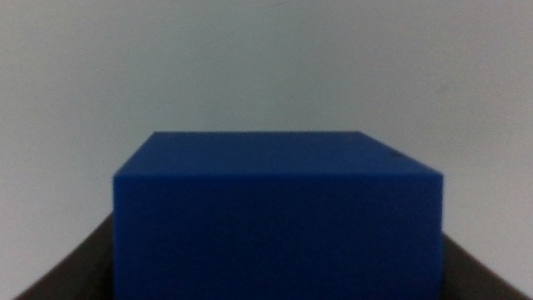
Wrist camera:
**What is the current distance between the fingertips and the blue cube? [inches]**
1.2 in

